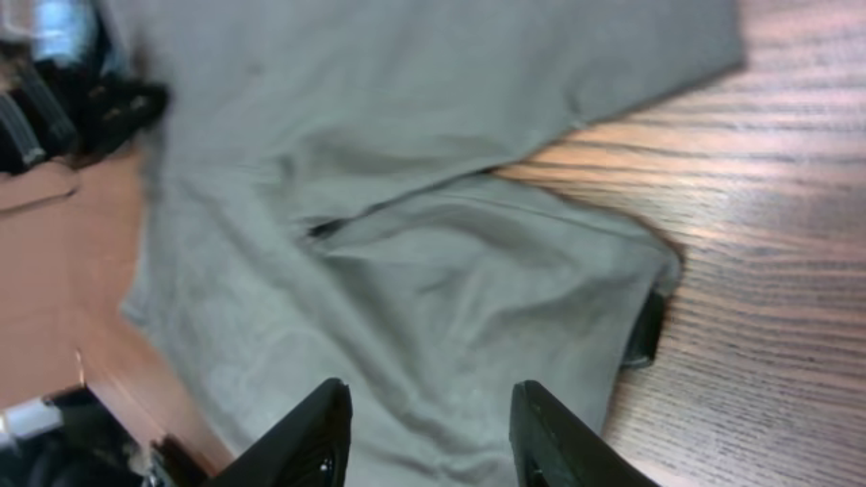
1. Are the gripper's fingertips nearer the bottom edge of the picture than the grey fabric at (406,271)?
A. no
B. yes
B.
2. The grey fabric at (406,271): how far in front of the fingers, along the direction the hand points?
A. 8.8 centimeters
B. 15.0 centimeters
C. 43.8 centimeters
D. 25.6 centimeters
B.
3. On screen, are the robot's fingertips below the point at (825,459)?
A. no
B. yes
A.
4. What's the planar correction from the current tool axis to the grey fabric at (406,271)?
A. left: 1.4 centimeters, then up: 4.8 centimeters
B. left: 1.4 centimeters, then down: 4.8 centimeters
B.
